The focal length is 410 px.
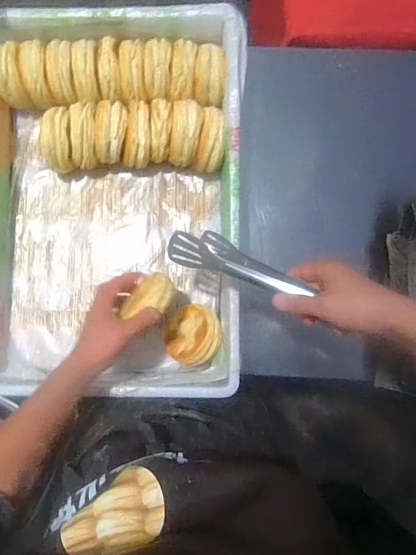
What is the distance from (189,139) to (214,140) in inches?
1.54

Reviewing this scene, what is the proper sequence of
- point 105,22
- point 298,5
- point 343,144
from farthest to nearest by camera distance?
point 298,5
point 343,144
point 105,22

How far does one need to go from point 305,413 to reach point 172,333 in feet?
3.857

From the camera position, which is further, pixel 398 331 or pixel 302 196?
pixel 302 196

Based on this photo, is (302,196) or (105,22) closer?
(105,22)

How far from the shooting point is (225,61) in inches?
24.96

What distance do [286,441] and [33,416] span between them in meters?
1.445

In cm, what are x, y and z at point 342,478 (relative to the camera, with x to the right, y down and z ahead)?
(52.8, 79.0, 163.8)

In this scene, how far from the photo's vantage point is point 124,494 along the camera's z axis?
1.045 feet

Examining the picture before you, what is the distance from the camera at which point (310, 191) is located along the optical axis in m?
0.784

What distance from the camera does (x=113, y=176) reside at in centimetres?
71.8

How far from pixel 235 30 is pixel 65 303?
522mm

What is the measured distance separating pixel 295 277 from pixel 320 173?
335mm

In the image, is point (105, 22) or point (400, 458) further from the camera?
point (400, 458)

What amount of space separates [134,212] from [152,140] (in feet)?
0.442

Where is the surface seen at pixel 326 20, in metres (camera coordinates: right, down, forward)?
(0.253, -0.553, 0.902)

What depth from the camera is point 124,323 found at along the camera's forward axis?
1.739 feet

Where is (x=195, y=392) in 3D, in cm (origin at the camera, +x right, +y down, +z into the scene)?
(-1.9, 16.5, 58.2)

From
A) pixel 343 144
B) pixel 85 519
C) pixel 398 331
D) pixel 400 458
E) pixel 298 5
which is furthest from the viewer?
pixel 400 458

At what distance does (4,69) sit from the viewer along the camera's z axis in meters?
0.626

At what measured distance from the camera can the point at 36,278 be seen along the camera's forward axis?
2.302ft

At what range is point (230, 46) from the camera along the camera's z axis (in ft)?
2.085

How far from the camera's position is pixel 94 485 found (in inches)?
14.38
